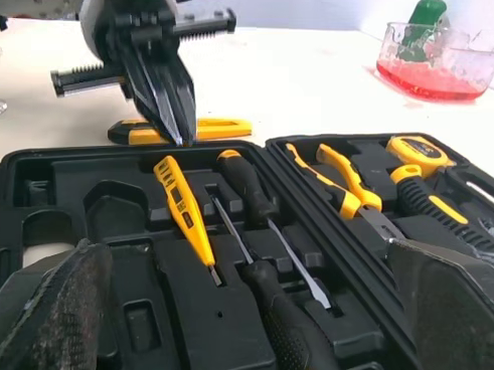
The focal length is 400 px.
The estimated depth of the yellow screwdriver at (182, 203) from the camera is 255 millimeters.
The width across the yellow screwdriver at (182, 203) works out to 15 millimeters.
